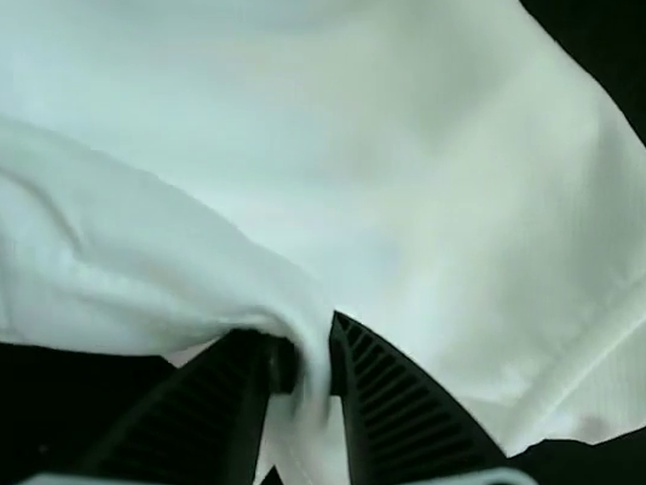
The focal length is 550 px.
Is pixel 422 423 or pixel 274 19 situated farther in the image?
pixel 274 19

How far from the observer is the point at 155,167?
0.130 metres

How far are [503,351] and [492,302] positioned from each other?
13 mm

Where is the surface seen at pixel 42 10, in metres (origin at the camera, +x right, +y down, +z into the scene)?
(-0.063, -0.052, 0.122)

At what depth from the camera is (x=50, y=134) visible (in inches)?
4.91

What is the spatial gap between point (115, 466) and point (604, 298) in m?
0.127

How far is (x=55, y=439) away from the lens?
0.163 m

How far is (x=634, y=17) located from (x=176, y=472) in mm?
149

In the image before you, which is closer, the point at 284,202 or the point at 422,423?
the point at 422,423

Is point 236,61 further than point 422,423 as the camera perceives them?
Yes

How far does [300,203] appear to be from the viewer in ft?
0.449

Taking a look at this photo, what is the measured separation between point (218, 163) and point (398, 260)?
52mm

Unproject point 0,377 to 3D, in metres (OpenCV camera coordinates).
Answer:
(-0.092, 0.039, 0.156)

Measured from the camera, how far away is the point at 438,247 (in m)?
0.144

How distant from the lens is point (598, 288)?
0.149m

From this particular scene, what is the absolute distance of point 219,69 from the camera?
5.10 inches

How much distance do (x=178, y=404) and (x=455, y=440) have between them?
47 millimetres

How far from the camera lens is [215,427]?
0.303 ft

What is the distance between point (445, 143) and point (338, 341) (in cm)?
5.8

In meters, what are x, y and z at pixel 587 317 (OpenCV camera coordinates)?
(0.071, 0.020, 0.149)

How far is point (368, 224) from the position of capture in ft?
0.459
